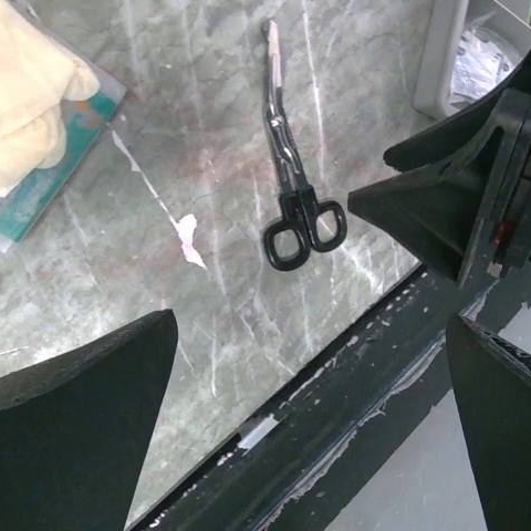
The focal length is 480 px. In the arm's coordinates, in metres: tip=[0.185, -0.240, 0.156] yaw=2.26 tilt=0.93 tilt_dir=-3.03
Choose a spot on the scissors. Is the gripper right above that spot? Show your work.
Scissors: at (301, 209)
Spot straight below the gripper: (165, 266)
Error right in the picture ~ 0.087 m
Error up in the picture ~ 0.030 m
Picture right, in the arm's axes = (cos(yaw), sin(yaw)) = (cos(2.26), sin(2.26)) = (-0.636, 0.772)
Picture up, in the arm's axes = (-sin(yaw), cos(yaw)) = (-0.772, -0.636)
Move = error right * picture right + error up * picture up = 0.087 * (-0.636, 0.772) + 0.030 * (-0.772, -0.636) = (-0.078, 0.048) m
Target = tip + move = (0.185, -0.240) + (-0.078, 0.048) = (0.107, -0.192) m
Length of the move = sqrt((-0.078)**2 + 0.048**2) = 0.092 m
Lined up (within 0.02 m)? 0.092 >= 0.02, so no
